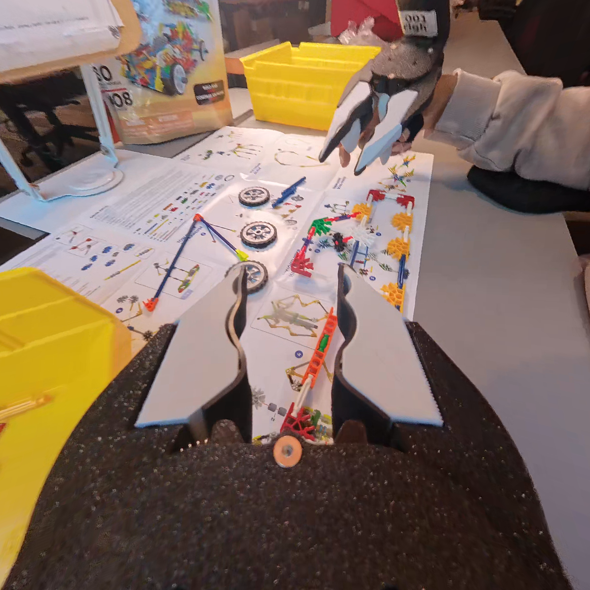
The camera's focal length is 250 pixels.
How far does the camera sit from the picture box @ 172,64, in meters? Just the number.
0.43
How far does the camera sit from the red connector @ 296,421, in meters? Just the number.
0.17
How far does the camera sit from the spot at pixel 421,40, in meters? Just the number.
0.27
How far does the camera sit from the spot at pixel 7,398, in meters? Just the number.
0.18
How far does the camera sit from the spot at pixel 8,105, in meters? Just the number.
1.27
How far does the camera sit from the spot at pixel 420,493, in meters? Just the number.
0.05
